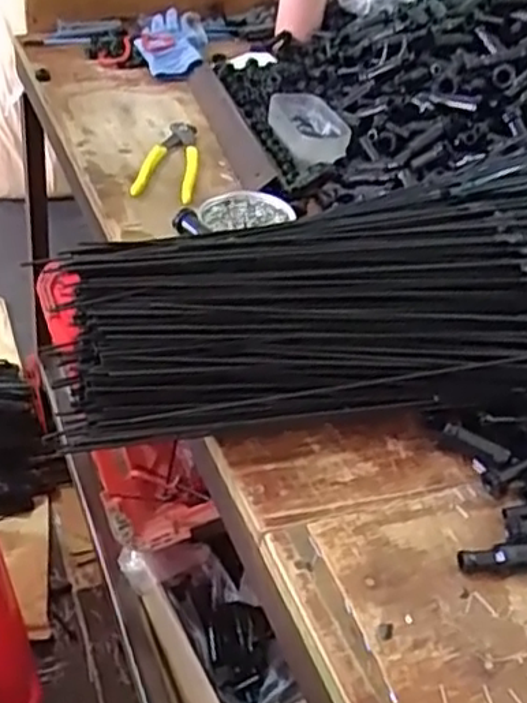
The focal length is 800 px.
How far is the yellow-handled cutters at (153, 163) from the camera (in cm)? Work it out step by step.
Edges: (184, 122), (184, 205)
Real size ≈ 8.9 cm
Size in the image = 205 - 122 = 83 px
Depth = focal length × real size / size in the image = 800 × 8.9 / 83 = 85.8 cm
